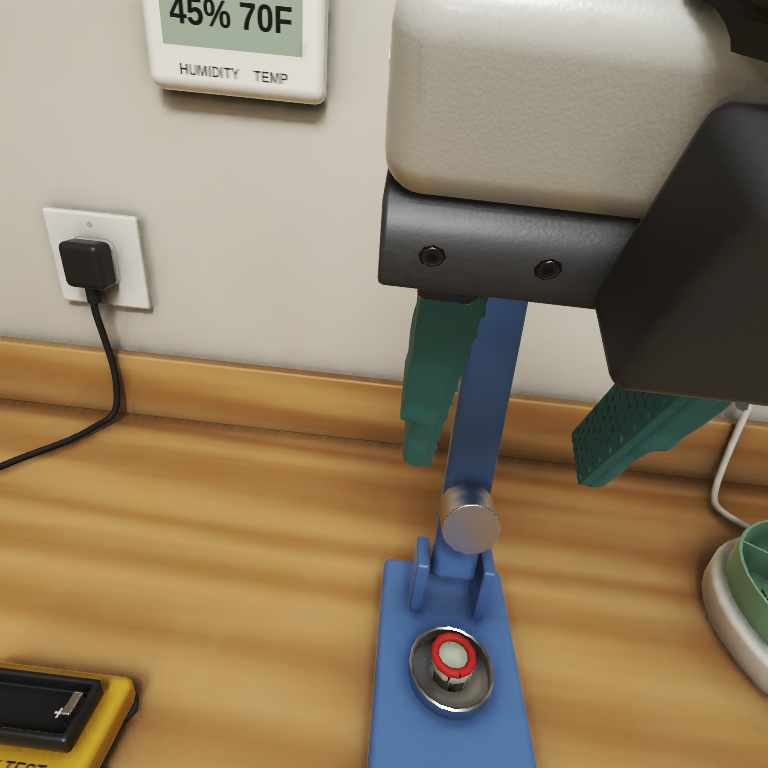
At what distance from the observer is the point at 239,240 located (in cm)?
40.7

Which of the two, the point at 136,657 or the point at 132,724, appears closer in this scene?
the point at 132,724

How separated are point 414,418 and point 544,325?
1.029 ft

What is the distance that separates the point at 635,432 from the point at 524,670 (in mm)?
209

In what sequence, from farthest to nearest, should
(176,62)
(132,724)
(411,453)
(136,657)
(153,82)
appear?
1. (153,82)
2. (176,62)
3. (136,657)
4. (132,724)
5. (411,453)

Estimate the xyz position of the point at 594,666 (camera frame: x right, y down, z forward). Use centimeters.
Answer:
(13.3, 17.8, 28.8)

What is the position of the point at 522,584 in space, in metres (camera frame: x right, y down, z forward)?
(0.103, 0.149, 0.338)

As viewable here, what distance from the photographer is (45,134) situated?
378 mm

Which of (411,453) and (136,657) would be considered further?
(136,657)

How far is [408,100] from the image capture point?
60 mm

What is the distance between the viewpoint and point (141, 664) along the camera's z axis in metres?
0.264

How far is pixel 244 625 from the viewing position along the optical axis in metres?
0.291

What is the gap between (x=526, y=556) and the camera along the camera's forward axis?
36.2 centimetres

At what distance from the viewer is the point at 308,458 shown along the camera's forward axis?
447 millimetres

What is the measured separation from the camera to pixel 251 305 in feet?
1.426

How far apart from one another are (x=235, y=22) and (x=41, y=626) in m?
0.414

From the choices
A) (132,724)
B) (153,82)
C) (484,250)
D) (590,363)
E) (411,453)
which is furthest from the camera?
(590,363)

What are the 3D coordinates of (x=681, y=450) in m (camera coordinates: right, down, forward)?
(0.300, 0.067, 0.461)

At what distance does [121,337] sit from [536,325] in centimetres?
40.8

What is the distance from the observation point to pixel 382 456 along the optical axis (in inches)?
18.15

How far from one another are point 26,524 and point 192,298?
22.6cm

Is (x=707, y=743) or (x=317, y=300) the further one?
(x=317, y=300)

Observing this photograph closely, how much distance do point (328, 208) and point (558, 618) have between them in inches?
14.26
